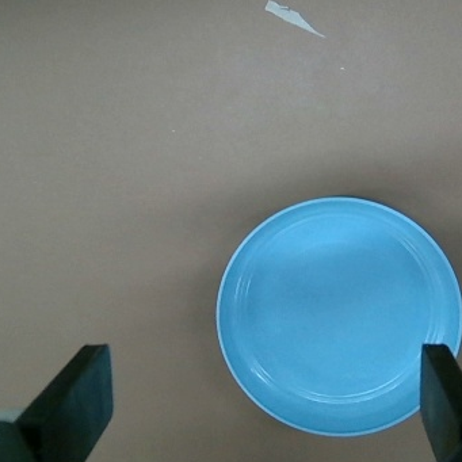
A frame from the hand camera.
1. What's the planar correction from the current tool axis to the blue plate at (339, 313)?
right by 0.042 m; down by 0.093 m
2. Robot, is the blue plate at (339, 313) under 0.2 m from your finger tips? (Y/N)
N
